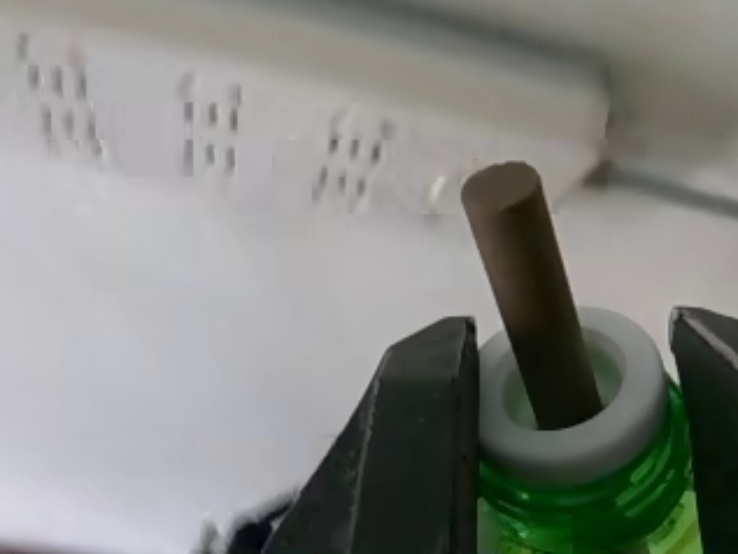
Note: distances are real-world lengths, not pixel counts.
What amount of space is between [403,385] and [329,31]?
17.9cm

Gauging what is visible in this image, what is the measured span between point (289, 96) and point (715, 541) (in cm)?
21.4

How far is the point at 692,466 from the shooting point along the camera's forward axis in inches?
3.43

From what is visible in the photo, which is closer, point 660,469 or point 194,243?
point 660,469

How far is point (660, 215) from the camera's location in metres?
0.344

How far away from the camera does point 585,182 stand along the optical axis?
1.089ft

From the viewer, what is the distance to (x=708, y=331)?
0.277ft

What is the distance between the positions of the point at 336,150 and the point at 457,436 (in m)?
0.226

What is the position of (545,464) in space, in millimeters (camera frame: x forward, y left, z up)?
(84, -17, -18)

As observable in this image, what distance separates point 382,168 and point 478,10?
0.064m

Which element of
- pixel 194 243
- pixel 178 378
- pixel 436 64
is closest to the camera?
pixel 436 64

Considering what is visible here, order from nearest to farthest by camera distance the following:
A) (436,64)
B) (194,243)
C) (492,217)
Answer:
(492,217)
(436,64)
(194,243)

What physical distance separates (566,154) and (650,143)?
0.047m

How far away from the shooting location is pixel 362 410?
3.12 inches

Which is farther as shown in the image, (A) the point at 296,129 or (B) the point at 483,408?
(A) the point at 296,129

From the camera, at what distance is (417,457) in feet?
0.235

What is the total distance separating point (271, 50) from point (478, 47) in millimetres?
57

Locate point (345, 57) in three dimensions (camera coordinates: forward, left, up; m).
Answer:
(0.251, 0.006, 0.060)

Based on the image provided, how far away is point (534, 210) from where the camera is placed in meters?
0.083

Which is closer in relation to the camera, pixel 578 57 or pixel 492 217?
pixel 492 217

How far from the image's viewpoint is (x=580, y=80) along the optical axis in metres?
0.250

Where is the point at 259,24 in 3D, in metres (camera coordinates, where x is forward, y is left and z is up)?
(0.244, 0.028, 0.067)

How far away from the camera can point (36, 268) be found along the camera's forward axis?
0.466m
